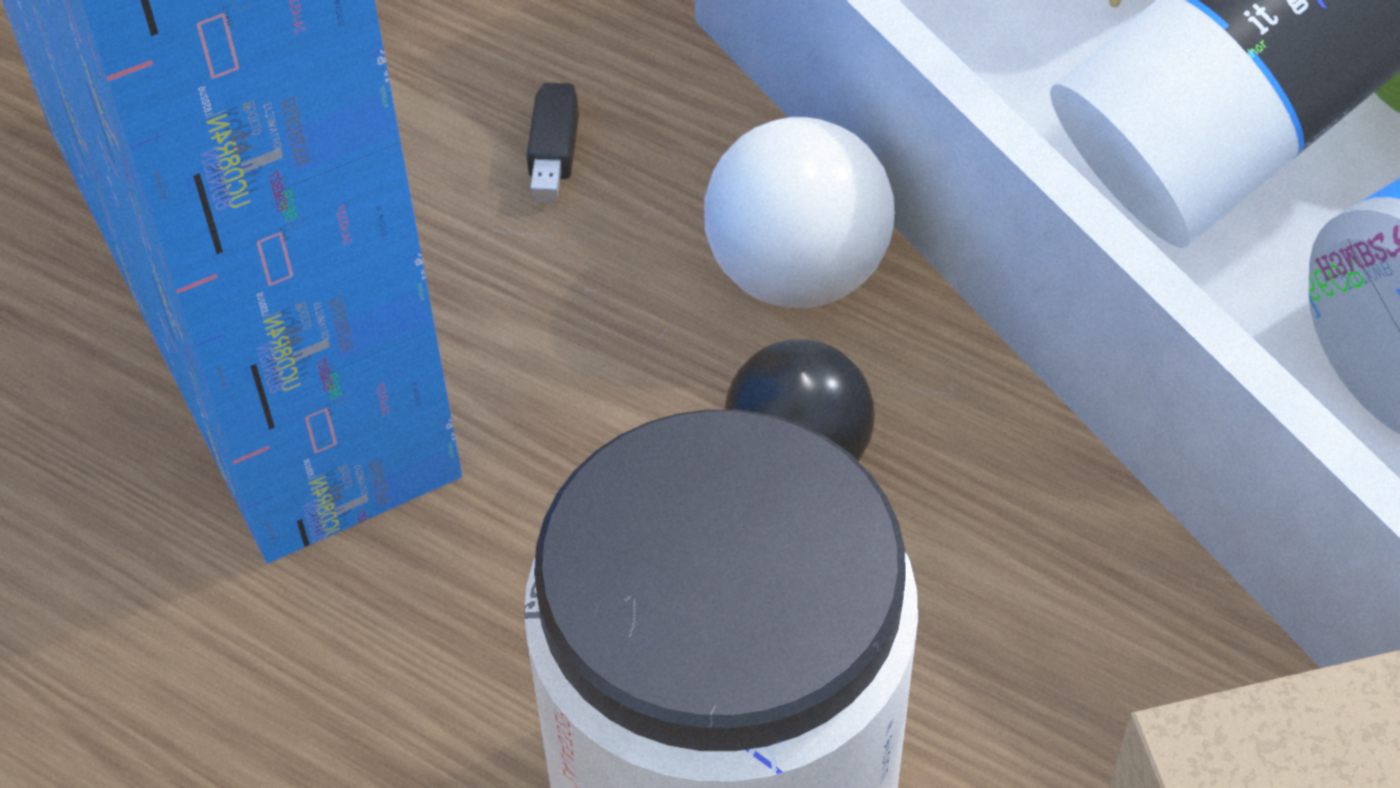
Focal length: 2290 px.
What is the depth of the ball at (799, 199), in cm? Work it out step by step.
Actual span ≈ 5.6 cm
Endpoints: (799, 117), (799, 307)
Apparent span = 307 - 117 = 190 px
Depth = focal length · actual span / apparent span = 2290 · 5.6 / 190 = 67.5 cm
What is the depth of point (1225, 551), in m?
0.638
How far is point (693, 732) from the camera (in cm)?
48.3
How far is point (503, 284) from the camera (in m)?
0.707
